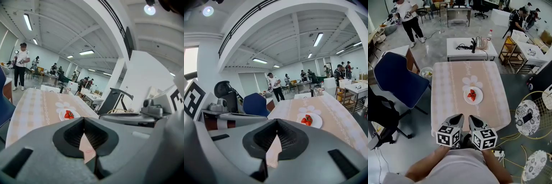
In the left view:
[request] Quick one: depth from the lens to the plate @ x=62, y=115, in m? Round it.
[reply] 0.30 m.
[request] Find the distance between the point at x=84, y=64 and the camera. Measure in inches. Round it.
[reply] 186 in.
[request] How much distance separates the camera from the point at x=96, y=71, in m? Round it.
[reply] 5.16 m.
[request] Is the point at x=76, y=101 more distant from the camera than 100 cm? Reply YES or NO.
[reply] NO.
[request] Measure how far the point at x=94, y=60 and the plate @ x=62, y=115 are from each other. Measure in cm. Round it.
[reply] 412 cm.
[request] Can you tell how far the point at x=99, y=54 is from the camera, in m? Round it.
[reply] 2.63 m.
